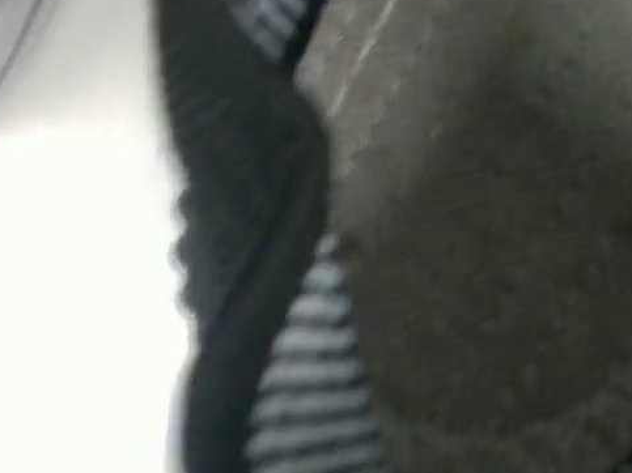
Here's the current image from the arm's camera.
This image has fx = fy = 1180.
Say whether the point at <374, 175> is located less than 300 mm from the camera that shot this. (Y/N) Y
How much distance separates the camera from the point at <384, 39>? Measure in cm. 14.9 cm.
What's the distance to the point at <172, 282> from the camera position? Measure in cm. It's about 20.1 cm away.
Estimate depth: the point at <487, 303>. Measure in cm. Roughly 14.6 cm.
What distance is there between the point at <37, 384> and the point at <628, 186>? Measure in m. Looks like 0.113 m.
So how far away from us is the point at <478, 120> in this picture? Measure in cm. The depth is 15.0 cm.
